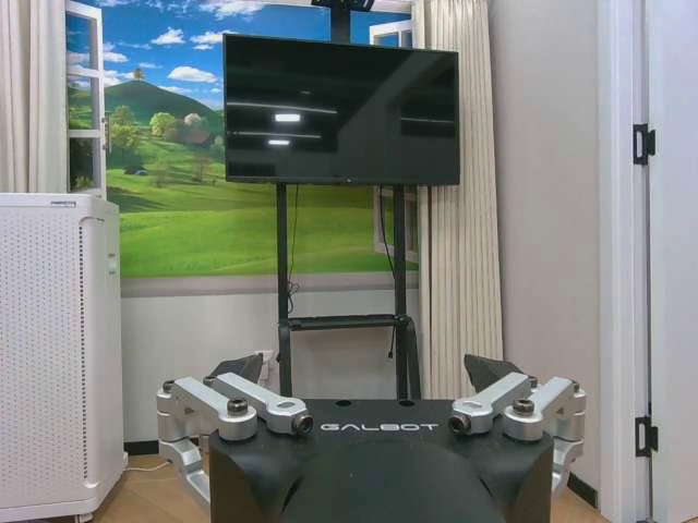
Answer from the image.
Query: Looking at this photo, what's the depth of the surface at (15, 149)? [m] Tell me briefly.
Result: It's about 1.59 m away.
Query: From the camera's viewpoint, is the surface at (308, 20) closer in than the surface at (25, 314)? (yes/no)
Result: no
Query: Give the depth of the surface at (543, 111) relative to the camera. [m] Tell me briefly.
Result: About 1.63 m.
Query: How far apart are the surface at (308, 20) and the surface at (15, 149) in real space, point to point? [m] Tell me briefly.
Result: Best guess: 1.30 m.
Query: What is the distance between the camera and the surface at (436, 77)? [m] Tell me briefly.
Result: It's about 1.75 m away.
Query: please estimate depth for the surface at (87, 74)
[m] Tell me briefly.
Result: Its depth is about 1.77 m.
